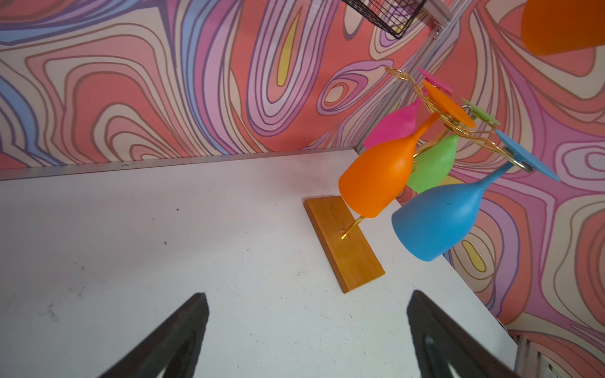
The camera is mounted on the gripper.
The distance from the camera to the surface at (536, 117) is 20.1 inches.
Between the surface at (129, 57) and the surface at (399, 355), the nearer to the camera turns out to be the surface at (129, 57).
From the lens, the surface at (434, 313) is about 3.1 inches away.
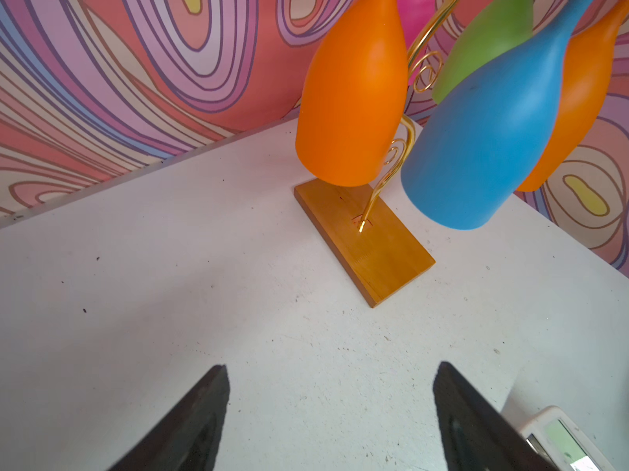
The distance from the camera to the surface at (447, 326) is 13.8 inches.
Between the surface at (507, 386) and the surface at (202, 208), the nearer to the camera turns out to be the surface at (507, 386).
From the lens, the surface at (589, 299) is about 15.8 inches away.
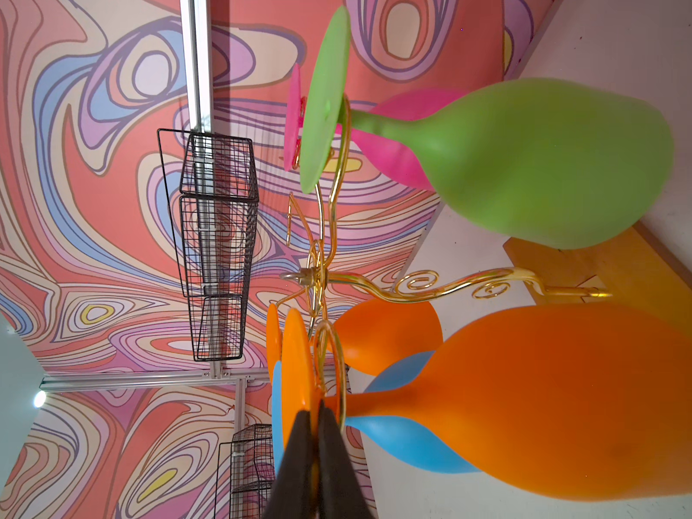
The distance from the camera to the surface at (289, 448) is 2.9 inches.
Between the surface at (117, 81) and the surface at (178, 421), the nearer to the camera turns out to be the surface at (117, 81).
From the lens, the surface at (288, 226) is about 23.3 inches away.
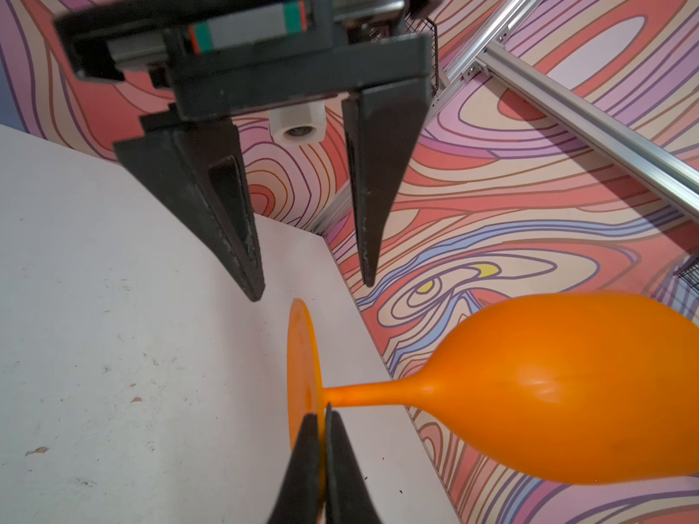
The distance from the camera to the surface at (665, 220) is 16.5 inches.
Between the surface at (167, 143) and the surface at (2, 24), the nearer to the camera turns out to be the surface at (167, 143).
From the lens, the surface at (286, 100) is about 3.1 inches away.
